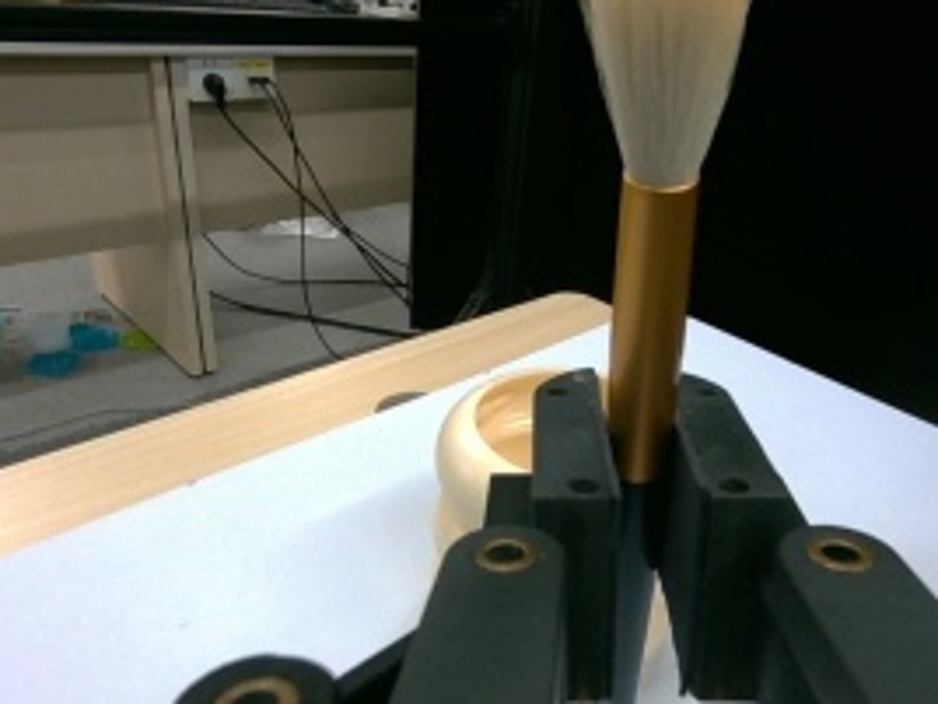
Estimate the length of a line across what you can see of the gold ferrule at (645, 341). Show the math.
True span ≈ 3.6 cm
Opposite edges: (632, 481), (659, 192)
Span in the image = √((659 - 632)² + (481 - 192)²) = 290 px
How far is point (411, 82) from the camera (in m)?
1.71
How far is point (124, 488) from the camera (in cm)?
40.2
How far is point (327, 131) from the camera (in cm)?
163.2
